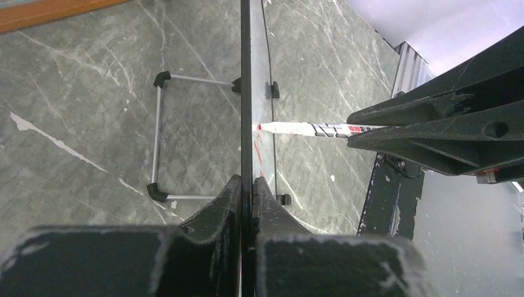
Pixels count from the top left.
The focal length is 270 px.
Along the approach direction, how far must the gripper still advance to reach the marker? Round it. 5 cm
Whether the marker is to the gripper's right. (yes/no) yes
